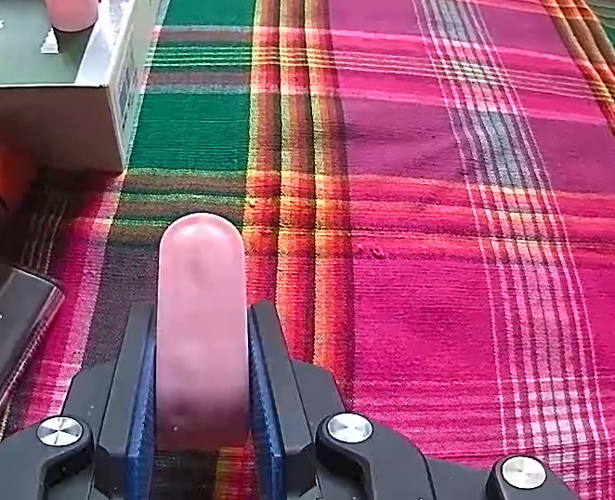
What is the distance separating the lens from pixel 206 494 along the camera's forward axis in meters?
0.12

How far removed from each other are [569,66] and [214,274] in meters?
0.19

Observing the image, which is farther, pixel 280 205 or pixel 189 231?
pixel 280 205

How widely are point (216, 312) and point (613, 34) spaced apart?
249 mm

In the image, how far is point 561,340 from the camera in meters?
0.15

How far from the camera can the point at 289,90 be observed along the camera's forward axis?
19.2 centimetres

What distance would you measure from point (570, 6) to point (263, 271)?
0.22 m

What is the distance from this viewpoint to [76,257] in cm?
14.8

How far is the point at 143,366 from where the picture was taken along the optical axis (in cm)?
9.5

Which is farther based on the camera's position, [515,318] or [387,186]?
[387,186]

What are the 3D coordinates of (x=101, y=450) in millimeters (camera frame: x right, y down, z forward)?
(-27, 29, 73)

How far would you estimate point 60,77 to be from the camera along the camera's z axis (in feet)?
0.60

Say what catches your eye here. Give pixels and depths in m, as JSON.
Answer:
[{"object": "pink rounded capsule-shaped case", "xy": [200, 334], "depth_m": 0.108}]

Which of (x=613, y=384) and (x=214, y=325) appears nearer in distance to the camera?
(x=214, y=325)

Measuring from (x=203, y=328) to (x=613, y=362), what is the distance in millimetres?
119

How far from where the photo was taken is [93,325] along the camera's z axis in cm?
13.9

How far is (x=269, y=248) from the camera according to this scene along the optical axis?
0.517ft

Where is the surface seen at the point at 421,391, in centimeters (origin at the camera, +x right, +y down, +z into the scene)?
(2.9, 3.6, 14.0)
